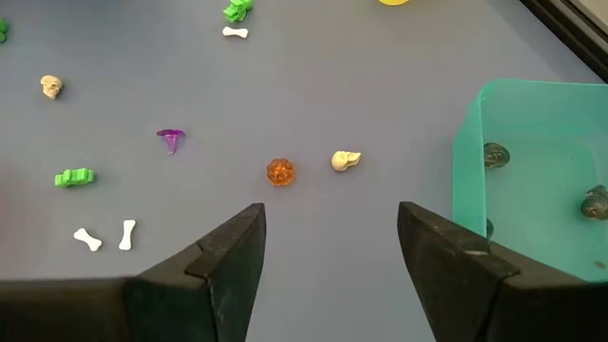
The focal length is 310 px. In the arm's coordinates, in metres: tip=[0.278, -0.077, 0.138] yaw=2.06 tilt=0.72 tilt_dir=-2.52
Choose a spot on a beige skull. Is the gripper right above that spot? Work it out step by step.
Beige skull: at (345, 160)
Where the gripper would land: (337, 255)
Gap right in the image ≈ 0.009 m
Gap up in the image ≈ 0.074 m
Image right, in the arm's axes = (cos(yaw), sin(yaw)) = (cos(2.06), sin(2.06)) = (-0.470, 0.883)
Image up, in the arm's axes = (-sin(yaw), cos(yaw)) = (-0.883, -0.470)
Move = gap right × image right + gap up × image up = 0.009 × (-0.470, 0.883) + 0.074 × (-0.883, -0.470) = (-0.070, -0.027) m
Target = tip + move = (0.278, -0.077) + (-0.070, -0.027) = (0.208, -0.104) m
Distance to move = √((-0.070)² + (-0.027)²) = 0.075 m
Lined up (within 0.02 m)? 0.075 ≥ 0.02, so no
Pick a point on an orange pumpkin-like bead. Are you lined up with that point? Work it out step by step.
Orange pumpkin-like bead: at (281, 170)
Where the gripper would land: (337, 255)
Gap right in the image ≈ -0.044 m
Gap up in the image ≈ 0.069 m
Image right, in the arm's axes = (cos(yaw), sin(yaw)) = (cos(2.06), sin(2.06)) = (-0.470, 0.883)
Image up, in the arm's axes = (-sin(yaw), cos(yaw)) = (-0.883, -0.470)
Move = gap right × image right + gap up × image up = -0.044 × (-0.470, 0.883) + 0.069 × (-0.883, -0.470) = (-0.040, -0.071) m
Target = tip + move = (0.278, -0.077) + (-0.040, -0.071) = (0.238, -0.148) m
Distance to move = √((-0.040)² + (-0.071)²) = 0.081 m
Lined up (within 0.02 m)? 0.081 ≥ 0.02, so no
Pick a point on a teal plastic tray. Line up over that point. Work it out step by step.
Teal plastic tray: at (543, 118)
Where the gripper would land: (337, 255)
Gap right in the image ≈ 0.160 m
Gap up in the image ≈ 0.097 m
Image right, in the arm's axes = (cos(yaw), sin(yaw)) = (cos(2.06), sin(2.06)) = (-0.470, 0.883)
Image up, in the arm's axes = (-sin(yaw), cos(yaw)) = (-0.883, -0.470)
Move = gap right × image right + gap up × image up = 0.160 × (-0.470, 0.883) + 0.097 × (-0.883, -0.470) = (-0.161, 0.096) m
Target = tip + move = (0.278, -0.077) + (-0.161, 0.096) = (0.117, 0.019) m
Distance to move = √((-0.161)² + 0.096²) = 0.187 m
Already lined up (within 0.02 m)? 0.187 ≥ 0.02, so no
